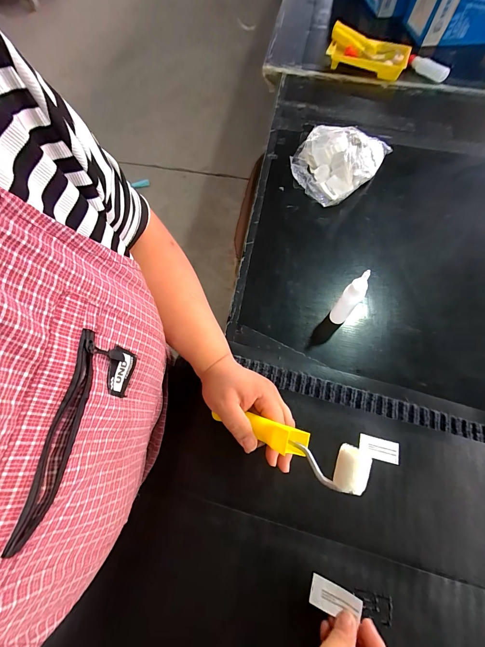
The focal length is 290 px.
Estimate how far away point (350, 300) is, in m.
0.400
